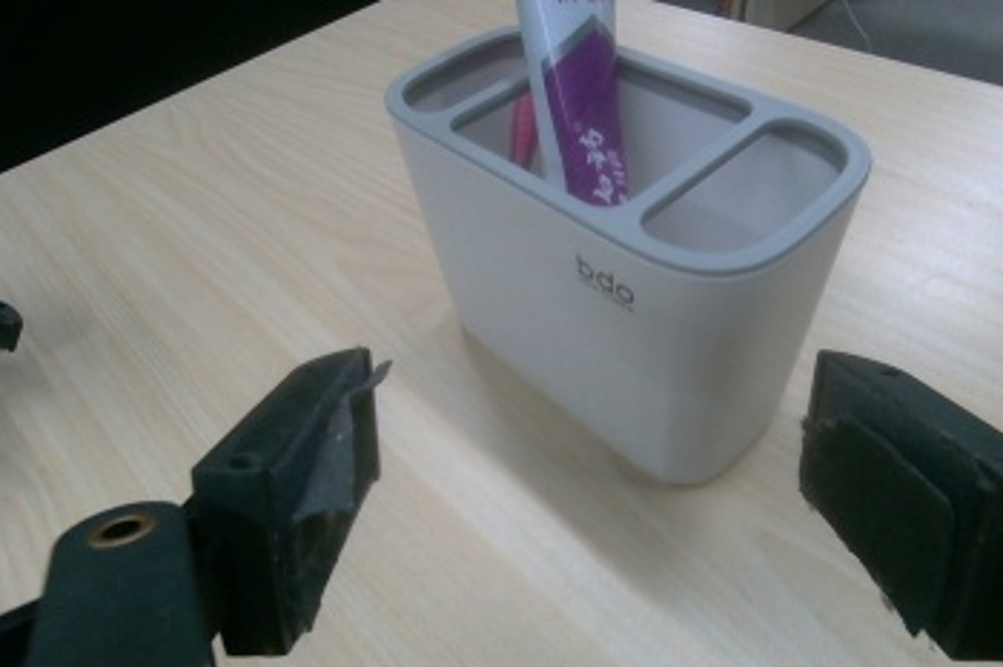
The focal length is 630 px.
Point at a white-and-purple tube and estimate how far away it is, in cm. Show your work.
Location: (577, 98)
Edge pixels: (533, 105), (618, 99)
Size in pixels = √((618 − 533)² + (105 − 99)²) = 85 px
Actual size ≈ 2.9 cm
Distance = focal length × actual size ÷ size in pixels = 630 × 2.9 ÷ 85 = 21.5 cm
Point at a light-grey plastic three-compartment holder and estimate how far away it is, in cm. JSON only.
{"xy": [614, 302], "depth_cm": 17.2}
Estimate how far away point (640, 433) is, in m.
0.214
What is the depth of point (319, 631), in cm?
21.1
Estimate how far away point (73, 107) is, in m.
0.503
